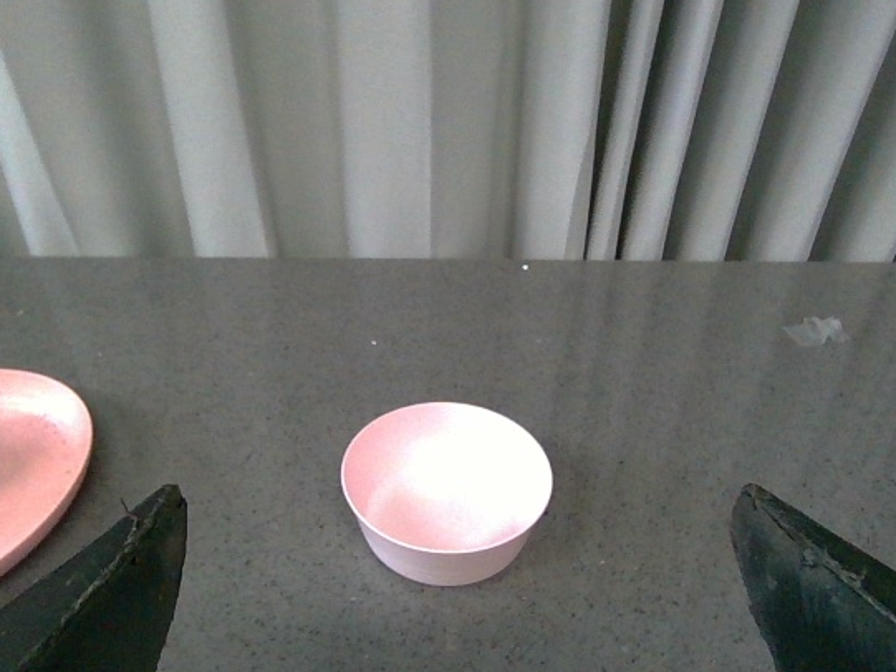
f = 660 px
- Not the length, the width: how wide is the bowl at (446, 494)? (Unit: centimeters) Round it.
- 12 cm.
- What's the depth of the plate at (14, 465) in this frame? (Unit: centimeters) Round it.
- 44 cm.
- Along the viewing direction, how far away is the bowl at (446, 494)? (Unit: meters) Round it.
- 0.42 m.
